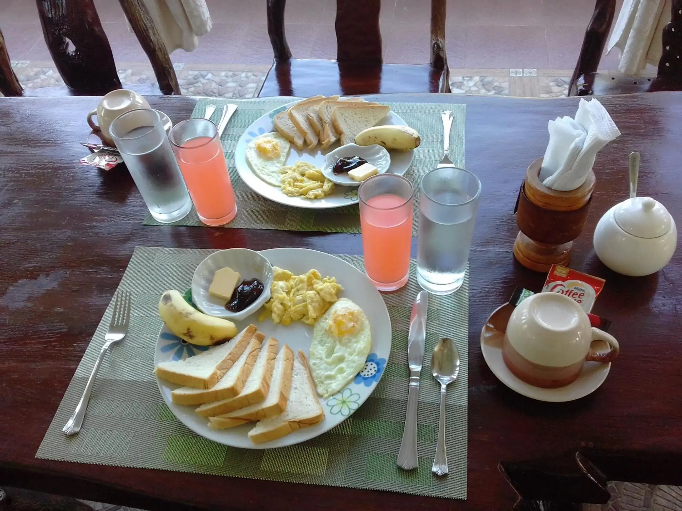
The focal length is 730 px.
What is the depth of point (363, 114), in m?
1.103
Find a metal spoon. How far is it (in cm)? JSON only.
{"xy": [445, 378], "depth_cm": 78.3}
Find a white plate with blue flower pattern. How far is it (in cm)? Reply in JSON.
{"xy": [295, 342], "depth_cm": 83.7}
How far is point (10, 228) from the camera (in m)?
1.024
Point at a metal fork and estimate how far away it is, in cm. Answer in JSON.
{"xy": [109, 340], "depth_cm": 86.0}
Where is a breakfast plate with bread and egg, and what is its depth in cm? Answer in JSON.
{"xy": [271, 346], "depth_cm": 81.6}
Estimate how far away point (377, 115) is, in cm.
110.3
